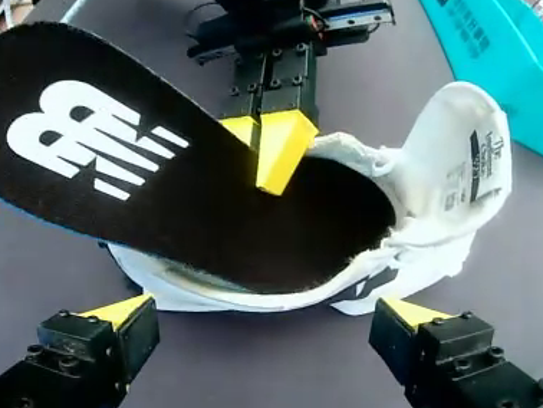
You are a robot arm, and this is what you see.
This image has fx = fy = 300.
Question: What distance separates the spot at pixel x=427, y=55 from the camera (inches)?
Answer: 15.0 inches

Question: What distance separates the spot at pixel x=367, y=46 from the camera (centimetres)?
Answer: 34.7 centimetres

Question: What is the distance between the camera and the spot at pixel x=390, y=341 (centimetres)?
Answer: 8.9 centimetres

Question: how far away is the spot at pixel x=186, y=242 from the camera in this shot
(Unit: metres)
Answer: 0.103 metres

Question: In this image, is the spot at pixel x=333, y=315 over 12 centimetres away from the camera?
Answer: yes

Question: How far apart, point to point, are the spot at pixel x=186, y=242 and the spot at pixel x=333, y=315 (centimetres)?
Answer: 16.4 centimetres

